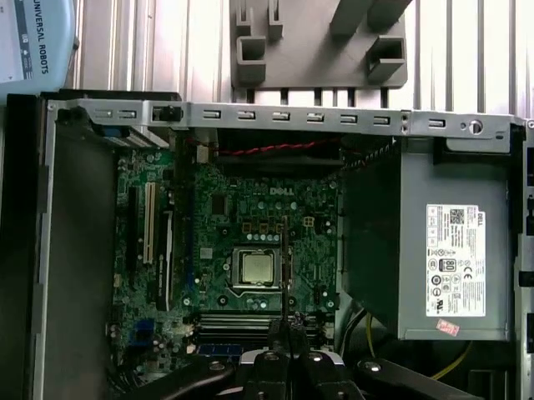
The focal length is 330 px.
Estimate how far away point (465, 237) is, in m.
0.229
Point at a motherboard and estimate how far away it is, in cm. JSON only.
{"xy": [197, 278], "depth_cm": 36.0}
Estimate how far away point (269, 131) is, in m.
0.215
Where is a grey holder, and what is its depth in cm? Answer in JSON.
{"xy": [289, 43], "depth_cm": 38.0}
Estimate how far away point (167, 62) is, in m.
0.381
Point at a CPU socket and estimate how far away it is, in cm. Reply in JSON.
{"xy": [256, 264], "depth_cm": 36.0}
